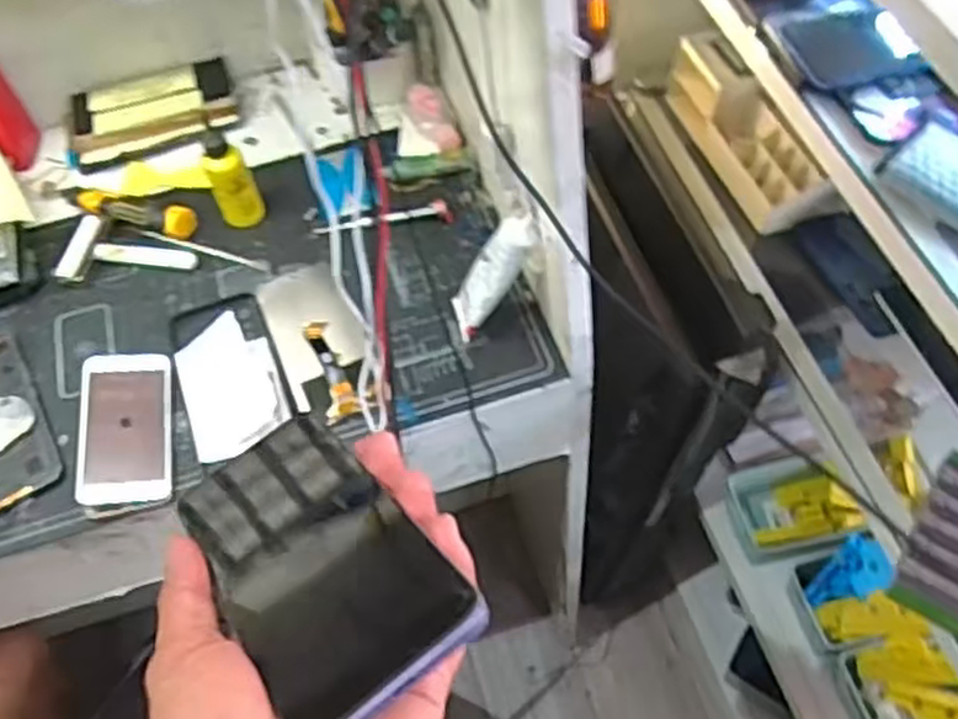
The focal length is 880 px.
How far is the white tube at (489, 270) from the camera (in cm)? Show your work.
Opposite edges: (531, 214), (459, 331)
Real size ≈ 11.0 cm
Apparent size = √((531 − 459)² + (331 − 214)²) = 137 px
Depth = focal length × real size / apparent size = 880 × 11.0 / 137 = 70.7 cm
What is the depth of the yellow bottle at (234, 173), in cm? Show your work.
Opposite edges: (210, 131), (252, 227)
Real size ≈ 9.4 cm
Apparent size = √((252 − 210)² + (227 − 131)²) = 105 px
Depth = focal length × real size / apparent size = 880 × 9.4 / 105 = 78.8 cm
